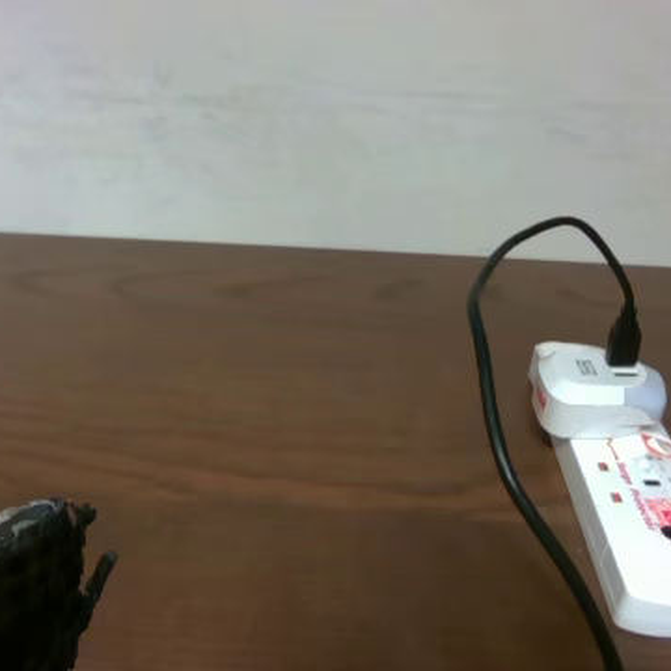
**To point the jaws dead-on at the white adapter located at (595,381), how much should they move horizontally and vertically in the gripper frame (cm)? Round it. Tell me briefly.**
Shift 12cm to the right and 9cm down.

